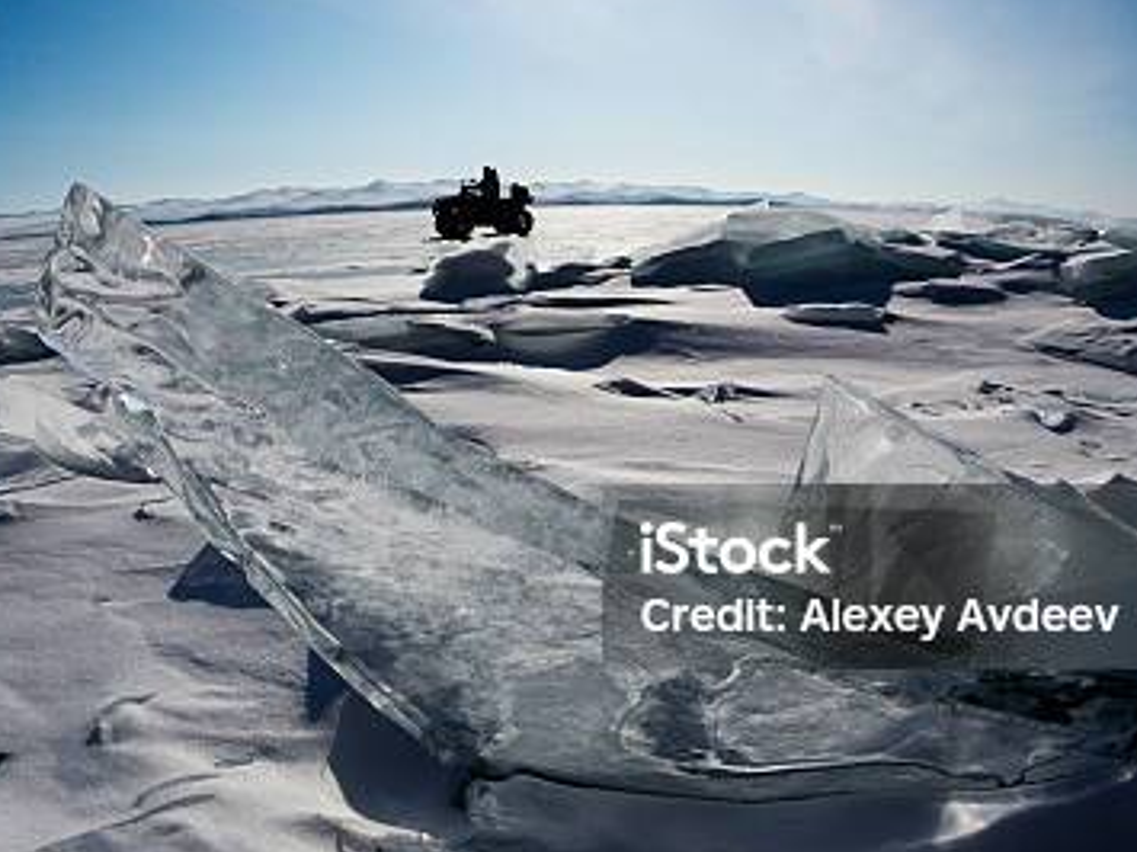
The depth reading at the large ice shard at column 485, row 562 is 1149 mm.
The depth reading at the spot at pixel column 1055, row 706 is 900 mm.
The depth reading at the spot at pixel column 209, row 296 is 1439 mm.
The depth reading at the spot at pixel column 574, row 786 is 938 mm.
